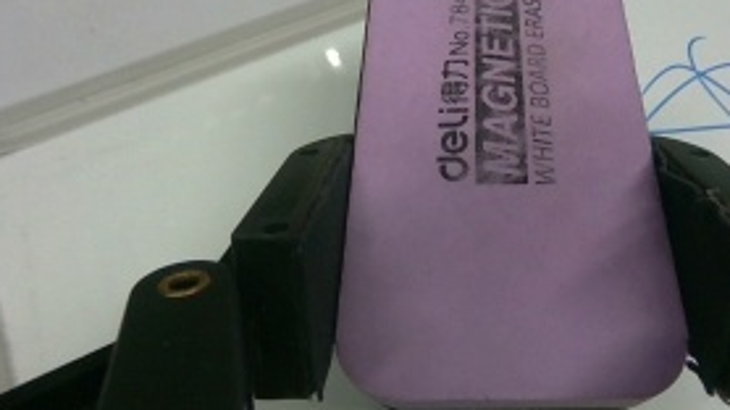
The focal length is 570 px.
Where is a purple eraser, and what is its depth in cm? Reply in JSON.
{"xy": [510, 311], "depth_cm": 7.8}
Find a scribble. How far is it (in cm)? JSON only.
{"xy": [707, 101], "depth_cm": 19.0}
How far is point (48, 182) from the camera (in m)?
0.158
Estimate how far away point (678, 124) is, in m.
0.183
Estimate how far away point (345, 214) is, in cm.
8.5
